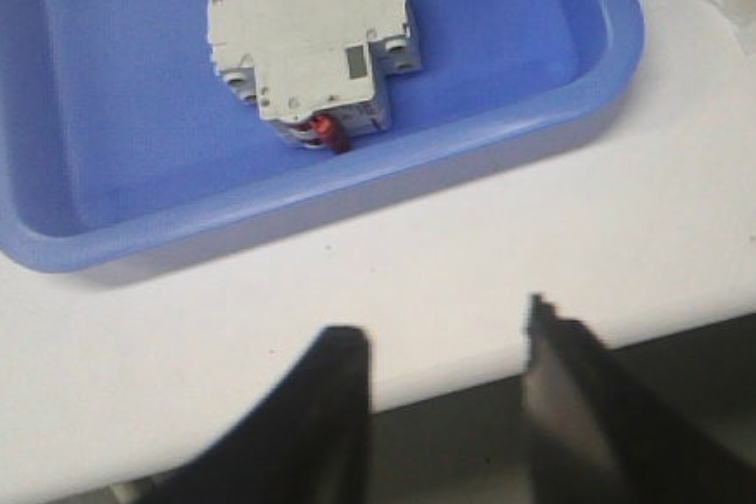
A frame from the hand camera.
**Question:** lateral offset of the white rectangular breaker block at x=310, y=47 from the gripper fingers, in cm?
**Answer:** 4.8 centimeters left.

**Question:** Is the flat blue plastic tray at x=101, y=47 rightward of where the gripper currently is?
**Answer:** No.

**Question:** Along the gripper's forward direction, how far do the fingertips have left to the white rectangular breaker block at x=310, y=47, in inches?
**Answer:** 8.4 inches.

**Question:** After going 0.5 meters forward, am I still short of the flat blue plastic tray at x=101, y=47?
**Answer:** No.

